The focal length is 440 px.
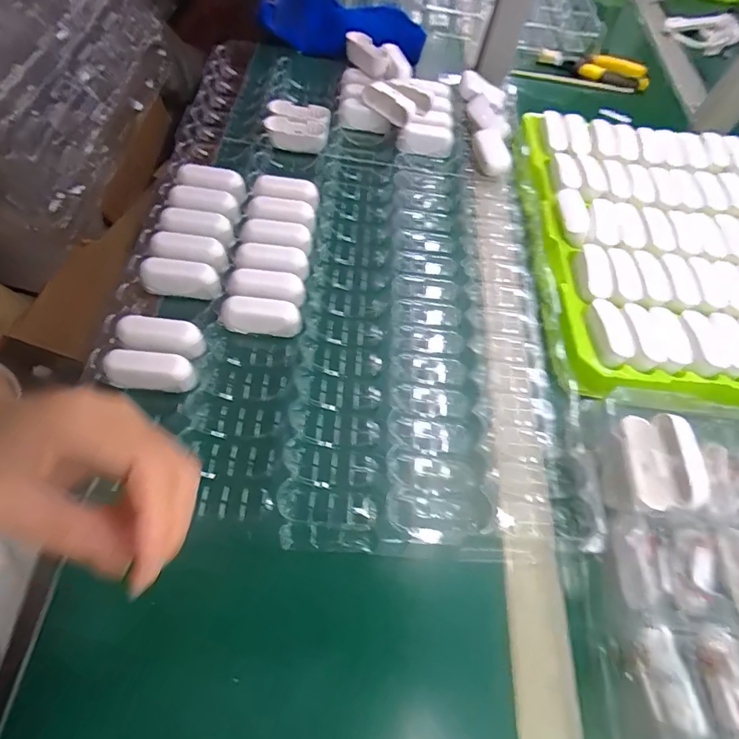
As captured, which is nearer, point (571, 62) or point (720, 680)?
point (720, 680)

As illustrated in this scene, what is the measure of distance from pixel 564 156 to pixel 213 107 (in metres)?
0.417

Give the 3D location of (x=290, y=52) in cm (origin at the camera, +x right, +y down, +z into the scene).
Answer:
(-10.2, -40.9, 57.1)

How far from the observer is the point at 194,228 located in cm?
40.5

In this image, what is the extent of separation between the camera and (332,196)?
471mm

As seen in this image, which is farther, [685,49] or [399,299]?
[685,49]

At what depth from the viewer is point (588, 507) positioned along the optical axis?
1.043 ft

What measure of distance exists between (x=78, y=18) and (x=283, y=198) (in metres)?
0.639

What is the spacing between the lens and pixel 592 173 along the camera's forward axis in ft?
1.784

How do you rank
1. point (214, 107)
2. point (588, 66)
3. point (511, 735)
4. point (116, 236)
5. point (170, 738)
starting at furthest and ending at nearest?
point (116, 236), point (588, 66), point (214, 107), point (511, 735), point (170, 738)

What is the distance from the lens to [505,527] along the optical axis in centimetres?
33.0

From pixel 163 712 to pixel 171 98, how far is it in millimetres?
1367

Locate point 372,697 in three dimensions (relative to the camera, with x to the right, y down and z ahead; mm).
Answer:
(2, 206, 278)

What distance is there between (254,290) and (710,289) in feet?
1.517

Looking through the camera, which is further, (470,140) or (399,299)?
(470,140)

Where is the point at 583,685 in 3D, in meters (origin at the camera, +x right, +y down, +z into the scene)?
(0.145, 0.214, 0.299)

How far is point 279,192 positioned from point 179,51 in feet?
4.098

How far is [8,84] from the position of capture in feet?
2.009

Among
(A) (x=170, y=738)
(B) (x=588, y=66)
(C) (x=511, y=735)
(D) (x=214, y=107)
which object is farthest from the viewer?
(B) (x=588, y=66)

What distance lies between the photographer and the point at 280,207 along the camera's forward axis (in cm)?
42.7

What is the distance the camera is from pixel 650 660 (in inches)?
11.65

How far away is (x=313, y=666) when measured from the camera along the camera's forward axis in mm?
286

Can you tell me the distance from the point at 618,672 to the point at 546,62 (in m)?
0.805
